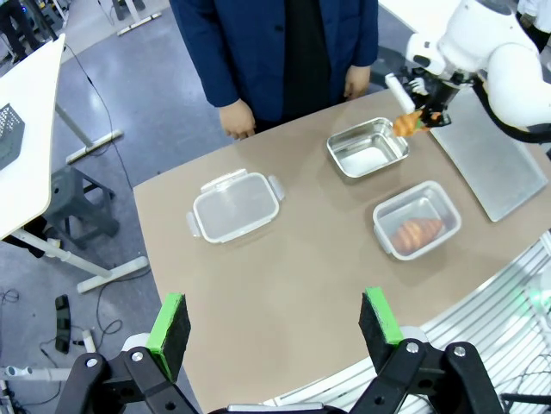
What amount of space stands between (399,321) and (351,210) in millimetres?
271

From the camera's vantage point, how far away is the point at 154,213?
734 millimetres

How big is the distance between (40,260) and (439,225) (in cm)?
223.1

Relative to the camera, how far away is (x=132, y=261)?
1.56m

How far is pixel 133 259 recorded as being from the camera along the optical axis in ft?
5.32

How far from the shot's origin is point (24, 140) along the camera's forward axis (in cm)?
91.2

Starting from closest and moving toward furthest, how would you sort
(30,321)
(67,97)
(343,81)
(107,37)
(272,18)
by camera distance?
1. (272,18)
2. (343,81)
3. (30,321)
4. (67,97)
5. (107,37)

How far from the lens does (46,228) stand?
5.462 ft

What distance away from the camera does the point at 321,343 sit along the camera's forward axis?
0.59m

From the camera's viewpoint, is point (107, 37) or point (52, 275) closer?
point (52, 275)

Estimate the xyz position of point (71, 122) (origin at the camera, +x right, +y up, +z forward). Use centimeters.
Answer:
(-131.9, 57.2, 166.1)

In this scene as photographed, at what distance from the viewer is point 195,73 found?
7.150 ft

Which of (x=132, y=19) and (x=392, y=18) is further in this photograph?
(x=132, y=19)

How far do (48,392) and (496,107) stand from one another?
2.35 m

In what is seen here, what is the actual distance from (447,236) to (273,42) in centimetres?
55.5

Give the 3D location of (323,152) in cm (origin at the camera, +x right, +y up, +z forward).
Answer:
(12.0, 14.9, 76.9)

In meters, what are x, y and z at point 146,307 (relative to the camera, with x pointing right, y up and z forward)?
(-0.684, -0.509, 1.515)

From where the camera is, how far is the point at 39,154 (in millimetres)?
868

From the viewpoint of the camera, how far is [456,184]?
71.0cm

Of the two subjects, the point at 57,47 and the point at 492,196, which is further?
the point at 57,47

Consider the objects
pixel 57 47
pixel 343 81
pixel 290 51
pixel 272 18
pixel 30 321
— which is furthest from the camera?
pixel 30 321

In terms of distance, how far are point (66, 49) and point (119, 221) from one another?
2.56m

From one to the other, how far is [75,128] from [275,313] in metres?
1.86
